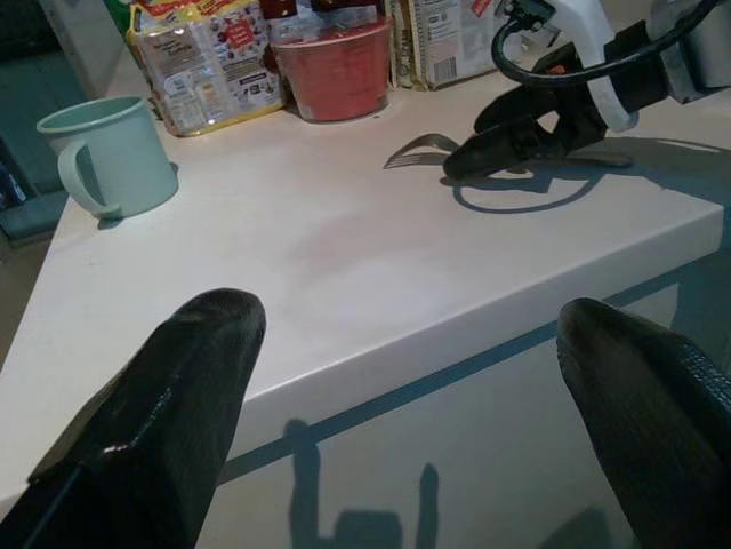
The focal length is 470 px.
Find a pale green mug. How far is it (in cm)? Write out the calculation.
Pixel: (115, 170)
Edge pixels: (61, 178), (158, 137)
Apparent size = √((158 − 61)² + (178 − 137)²) = 105 px
Actual size ≈ 8.1 cm
Distance = focal length × actual size / apparent size = 470 × 8.1 / 105 = 36.3 cm
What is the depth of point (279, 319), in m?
0.24
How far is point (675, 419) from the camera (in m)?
0.06
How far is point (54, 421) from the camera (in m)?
0.21
